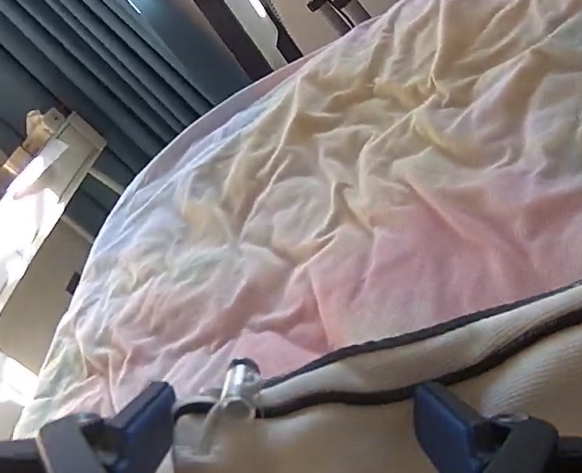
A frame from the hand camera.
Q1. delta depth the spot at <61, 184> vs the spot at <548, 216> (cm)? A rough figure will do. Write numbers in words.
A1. One hundred thirty-five centimetres

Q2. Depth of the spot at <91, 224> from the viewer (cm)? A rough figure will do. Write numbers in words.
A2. Two hundred ten centimetres

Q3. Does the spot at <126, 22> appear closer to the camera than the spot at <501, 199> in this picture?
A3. No

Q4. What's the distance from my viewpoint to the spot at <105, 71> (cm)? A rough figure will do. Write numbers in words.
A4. One hundred seventy-six centimetres

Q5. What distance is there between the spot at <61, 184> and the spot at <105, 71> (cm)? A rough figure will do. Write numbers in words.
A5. Forty-two centimetres

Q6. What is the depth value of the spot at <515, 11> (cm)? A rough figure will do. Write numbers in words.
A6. Forty centimetres

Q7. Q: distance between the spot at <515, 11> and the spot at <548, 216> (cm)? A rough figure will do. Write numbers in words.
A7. Twenty-two centimetres

